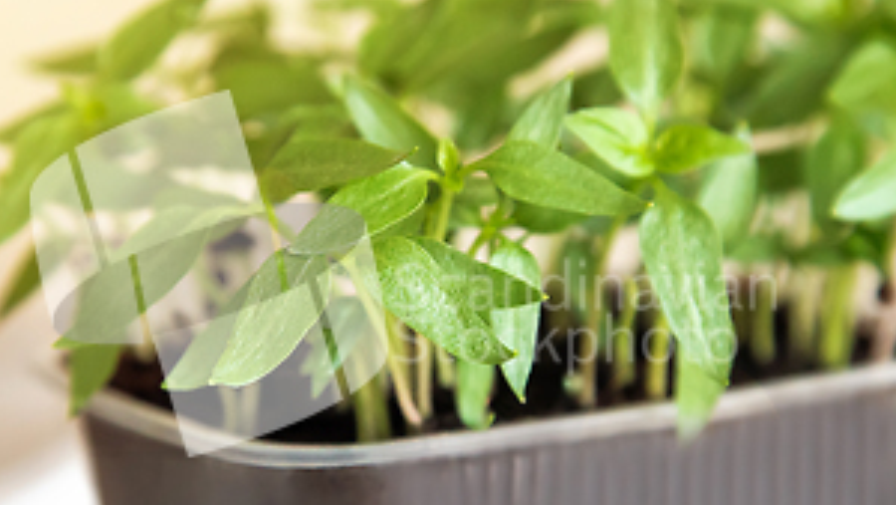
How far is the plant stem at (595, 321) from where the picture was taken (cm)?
That's 33.4 cm.
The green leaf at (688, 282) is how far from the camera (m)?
Close to 0.278 m.
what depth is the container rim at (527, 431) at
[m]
Estimated at 0.311 m.
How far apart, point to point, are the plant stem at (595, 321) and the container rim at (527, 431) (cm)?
roughly 3.3 cm
